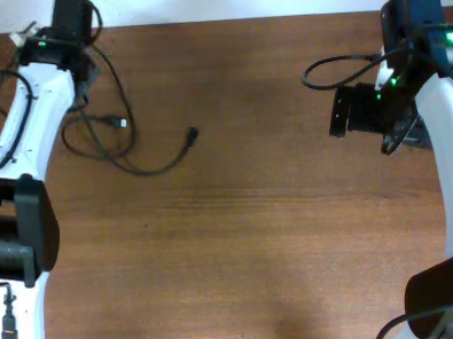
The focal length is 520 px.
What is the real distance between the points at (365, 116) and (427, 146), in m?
0.092
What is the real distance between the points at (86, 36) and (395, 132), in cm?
44.1
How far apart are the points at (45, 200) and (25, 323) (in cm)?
16.5
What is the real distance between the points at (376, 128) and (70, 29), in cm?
43.1
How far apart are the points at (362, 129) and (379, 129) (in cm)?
2.0
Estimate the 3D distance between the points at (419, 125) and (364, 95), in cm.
7.9
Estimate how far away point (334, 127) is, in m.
0.708
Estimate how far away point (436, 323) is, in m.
0.470
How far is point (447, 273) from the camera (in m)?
0.448
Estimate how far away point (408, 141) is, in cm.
67.9
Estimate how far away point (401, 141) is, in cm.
68.4
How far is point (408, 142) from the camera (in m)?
0.683
